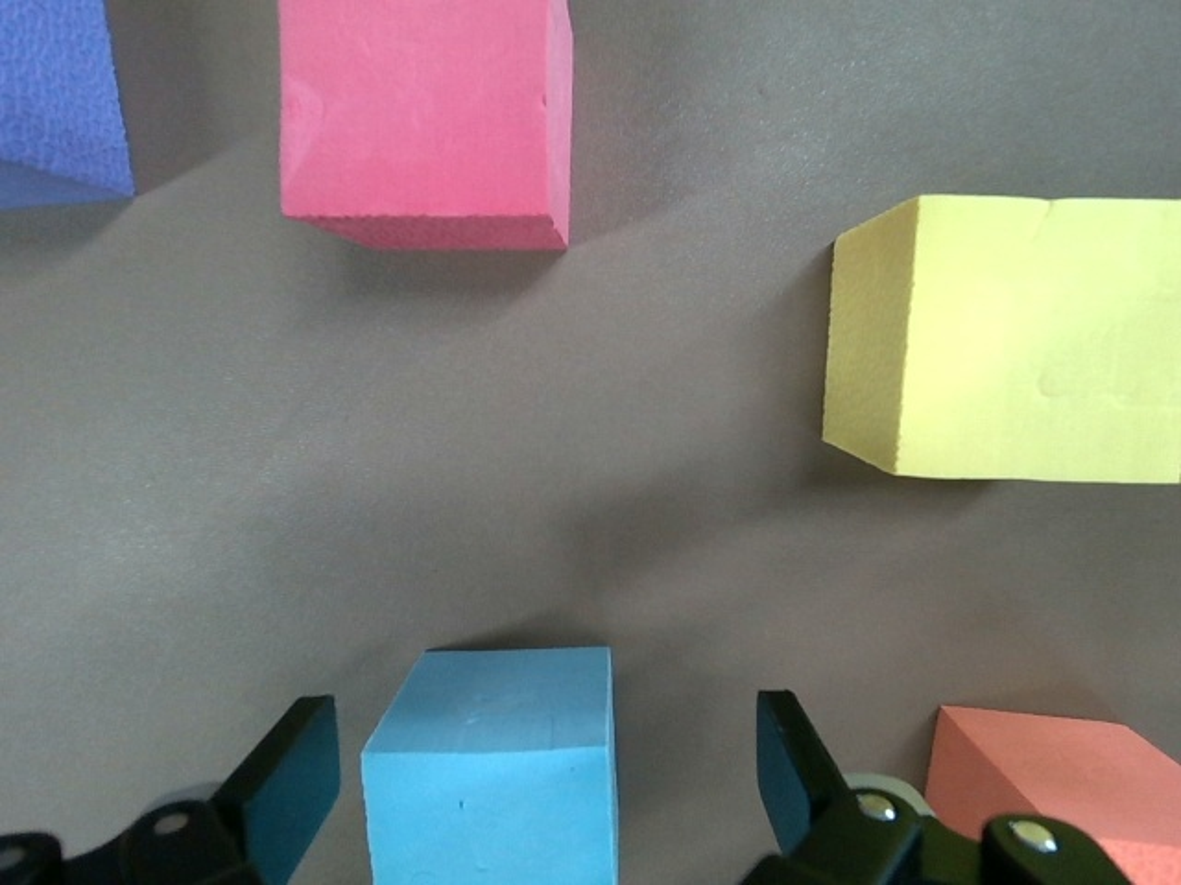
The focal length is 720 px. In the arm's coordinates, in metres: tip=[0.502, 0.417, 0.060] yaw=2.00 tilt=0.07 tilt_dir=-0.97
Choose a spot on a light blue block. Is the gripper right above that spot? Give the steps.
Light blue block: at (489, 756)
Going straight down, the gripper lands at: (572, 610)
Gap right in the picture ≈ -0.015 m
Gap up in the picture ≈ -0.015 m
Picture right, in the arm's axes = (cos(yaw), sin(yaw)) = (cos(2.00), sin(2.00)) = (-0.416, 0.909)
Picture up, in the arm's axes = (-sin(yaw), cos(yaw)) = (-0.909, -0.416)
Move = gap right × picture right + gap up × picture up = -0.015 × (-0.416, 0.909) + (-0.015) × (-0.909, -0.416) = (0.020, -0.007) m
Target = tip + move = (0.502, 0.417) + (0.020, -0.007) = (0.522, 0.410) m
Distance to move = √(0.020² + (-0.007)²) = 0.021 m
Lined up (within 0.02 m)? 0.021 ≥ 0.02, so no
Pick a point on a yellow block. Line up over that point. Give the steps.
Yellow block: at (1006, 327)
Going straight down, the gripper lands at: (572, 610)
Gap right in the picture ≈ 0.099 m
Gap up in the picture ≈ 0.084 m
Picture right, in the arm's axes = (cos(yaw), sin(yaw)) = (cos(2.00), sin(2.00)) = (-0.416, 0.909)
Picture up, in the arm's axes = (-sin(yaw), cos(yaw)) = (-0.909, -0.416)
Move = gap right × picture right + gap up × picture up = 0.099 × (-0.416, 0.909) + 0.084 × (-0.909, -0.416) = (-0.118, 0.055) m
Target = tip + move = (0.502, 0.417) + (-0.118, 0.055) = (0.384, 0.472) m
Distance to move = √((-0.118)² + 0.055²) = 0.130 m
Lined up before moving (within 0.02 m)? 0.130 ≥ 0.02, so no
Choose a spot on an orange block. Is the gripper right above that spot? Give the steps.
Orange block: at (1093, 775)
Going straight down, the gripper lands at: (572, 610)
Gap right in the picture ≈ 0.147 m
Gap up in the picture ≈ -0.037 m
Picture right, in the arm's axes = (cos(yaw), sin(yaw)) = (cos(2.00), sin(2.00)) = (-0.416, 0.909)
Picture up, in the arm's axes = (-sin(yaw), cos(yaw)) = (-0.909, -0.416)
Move = gap right × picture right + gap up × picture up = 0.147 × (-0.416, 0.909) + (-0.037) × (-0.909, -0.416) = (-0.028, 0.149) m
Target = tip + move = (0.502, 0.417) + (-0.028, 0.149) = (0.474, 0.566) m
Distance to move = √((-0.028)² + 0.149²) = 0.152 m
Lined up (within 0.02 m)? 0.152 ≥ 0.02, so no
